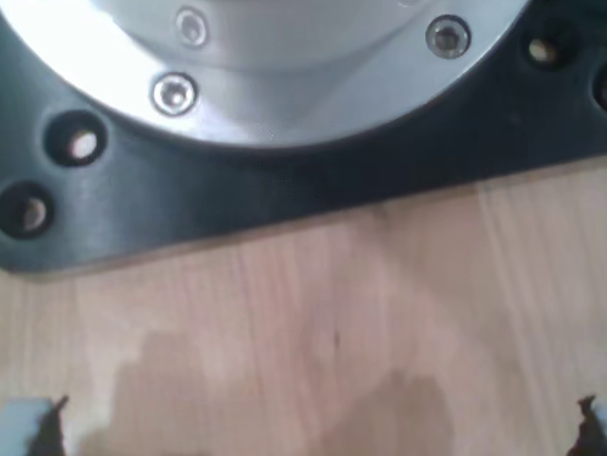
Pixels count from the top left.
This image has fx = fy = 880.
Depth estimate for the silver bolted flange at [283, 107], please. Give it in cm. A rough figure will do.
The camera is 17 centimetres from the silver bolted flange at [283, 107].

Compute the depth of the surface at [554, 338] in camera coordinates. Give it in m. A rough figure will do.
Roughly 0.17 metres from the viewpoint.

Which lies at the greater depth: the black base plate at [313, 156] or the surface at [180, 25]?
The black base plate at [313, 156], by depth.

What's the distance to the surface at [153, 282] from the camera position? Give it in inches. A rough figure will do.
Estimated at 7 inches.

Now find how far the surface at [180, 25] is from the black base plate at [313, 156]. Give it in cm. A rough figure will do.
4 centimetres

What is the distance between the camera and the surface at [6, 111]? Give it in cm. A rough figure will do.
The camera is 18 centimetres from the surface at [6, 111].

